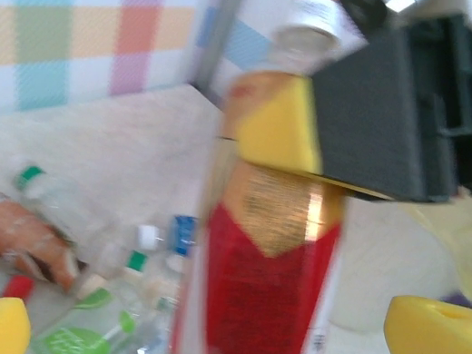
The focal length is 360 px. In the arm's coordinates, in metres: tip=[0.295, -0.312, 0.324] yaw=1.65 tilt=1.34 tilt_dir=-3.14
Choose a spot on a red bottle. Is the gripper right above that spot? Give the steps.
Red bottle: pixel (268, 290)
Going straight down, the gripper lands: below the image
Error right in the image: about 0.035 m
Error up in the image: about 0.030 m
Image right, in the arm's axes = (cos(yaw), sin(yaw)) = (cos(1.65), sin(1.65)) = (-0.079, 0.997)
Image up, in the arm's axes = (-sin(yaw), cos(yaw)) = (-0.997, -0.079)
Move = error right * image right + error up * image up = 0.035 * (-0.079, 0.997) + 0.030 * (-0.997, -0.079) = (-0.033, 0.033) m
New position = tip + move = (0.295, -0.312) + (-0.033, 0.033) = (0.262, -0.279) m
Distance to move = sqrt((-0.033)^2 + 0.033^2) = 0.047 m
Lined up (within 0.02 m)? 0.047 >= 0.02, so no
